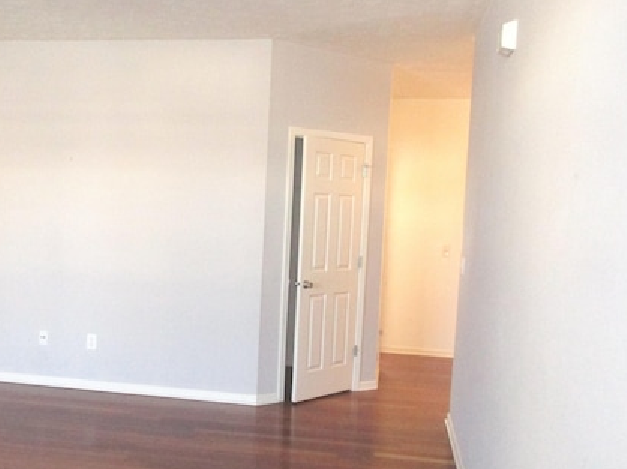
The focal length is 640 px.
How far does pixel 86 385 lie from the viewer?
4999 mm

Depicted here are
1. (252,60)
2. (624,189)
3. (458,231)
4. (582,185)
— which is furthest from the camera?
(458,231)

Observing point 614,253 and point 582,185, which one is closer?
point 614,253

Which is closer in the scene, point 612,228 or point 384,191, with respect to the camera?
point 612,228

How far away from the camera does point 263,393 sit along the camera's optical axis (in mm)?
4899

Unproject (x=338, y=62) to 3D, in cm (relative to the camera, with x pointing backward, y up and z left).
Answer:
(-515, 135, -19)

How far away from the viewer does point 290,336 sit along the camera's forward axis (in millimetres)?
5158

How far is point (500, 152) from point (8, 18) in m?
3.52

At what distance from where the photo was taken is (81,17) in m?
4.36

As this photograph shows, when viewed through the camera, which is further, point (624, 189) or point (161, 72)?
point (161, 72)

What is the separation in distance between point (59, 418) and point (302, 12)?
125 inches

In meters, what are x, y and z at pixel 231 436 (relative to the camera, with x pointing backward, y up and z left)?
(-4.11, -1.34, 0.54)

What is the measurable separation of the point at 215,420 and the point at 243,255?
1.25 meters

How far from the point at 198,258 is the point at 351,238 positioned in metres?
1.30

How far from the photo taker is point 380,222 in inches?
218

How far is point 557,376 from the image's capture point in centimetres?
177

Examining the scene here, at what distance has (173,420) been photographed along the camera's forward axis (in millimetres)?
4377

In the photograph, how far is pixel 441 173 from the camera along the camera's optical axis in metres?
7.27

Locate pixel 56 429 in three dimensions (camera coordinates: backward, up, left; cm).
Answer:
(-403, -129, 170)

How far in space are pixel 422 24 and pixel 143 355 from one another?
10.4 feet

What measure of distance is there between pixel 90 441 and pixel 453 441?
232cm

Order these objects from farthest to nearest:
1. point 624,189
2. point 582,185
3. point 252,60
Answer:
point 252,60
point 582,185
point 624,189

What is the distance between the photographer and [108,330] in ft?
16.3
